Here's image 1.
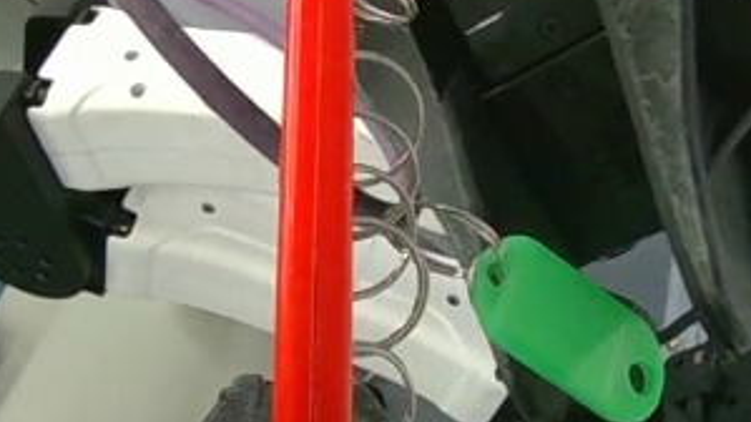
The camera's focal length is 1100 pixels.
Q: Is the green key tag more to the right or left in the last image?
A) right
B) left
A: A) right
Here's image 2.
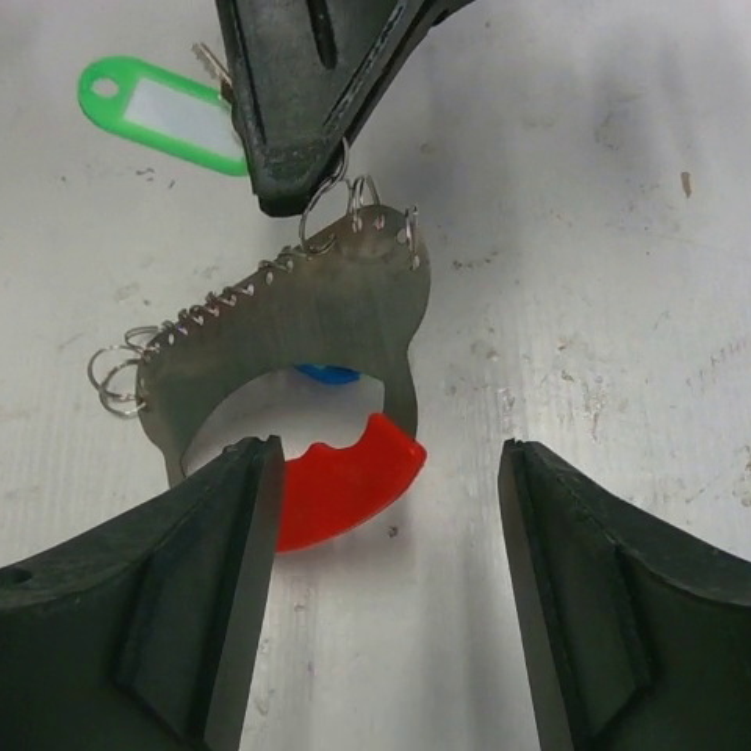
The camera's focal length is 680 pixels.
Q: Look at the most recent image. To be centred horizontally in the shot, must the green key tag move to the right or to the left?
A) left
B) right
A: B) right
